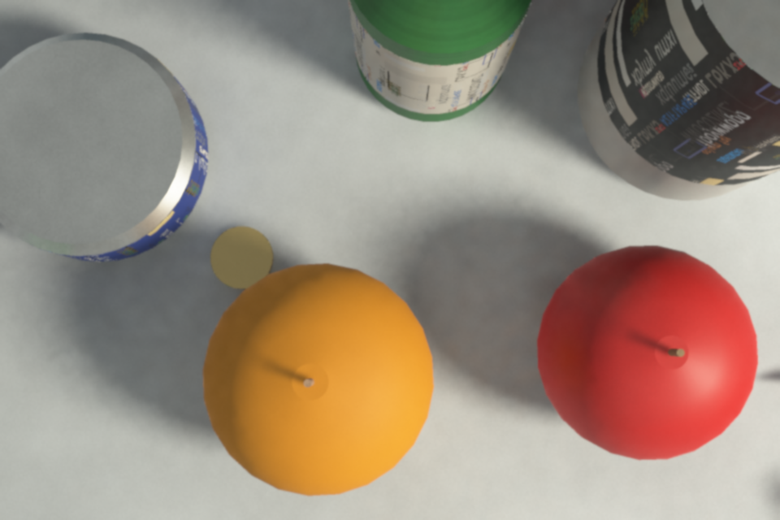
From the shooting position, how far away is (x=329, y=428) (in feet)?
1.061

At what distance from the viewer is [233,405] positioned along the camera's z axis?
33.0 cm

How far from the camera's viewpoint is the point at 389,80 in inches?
14.19

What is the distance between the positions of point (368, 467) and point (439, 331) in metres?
0.081

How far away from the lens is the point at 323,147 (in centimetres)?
40.6

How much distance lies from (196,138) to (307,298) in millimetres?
86

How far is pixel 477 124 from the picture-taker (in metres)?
0.407

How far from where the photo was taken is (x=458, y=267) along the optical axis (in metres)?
0.402

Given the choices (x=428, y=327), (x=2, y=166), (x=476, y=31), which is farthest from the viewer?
(x=428, y=327)

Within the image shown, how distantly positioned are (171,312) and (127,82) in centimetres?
9.2

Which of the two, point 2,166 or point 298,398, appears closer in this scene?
point 298,398

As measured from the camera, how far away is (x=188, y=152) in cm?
37.3

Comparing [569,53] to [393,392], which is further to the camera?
[569,53]

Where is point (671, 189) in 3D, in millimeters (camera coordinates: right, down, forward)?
(109, -27, 386)

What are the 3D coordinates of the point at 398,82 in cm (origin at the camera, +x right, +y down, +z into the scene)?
(0.3, -6.3, 35.6)

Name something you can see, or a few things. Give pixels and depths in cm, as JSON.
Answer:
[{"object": "can", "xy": [97, 148], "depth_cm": 37.1}]

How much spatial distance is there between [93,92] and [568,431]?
22.5 cm

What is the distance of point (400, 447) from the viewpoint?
1.120 feet
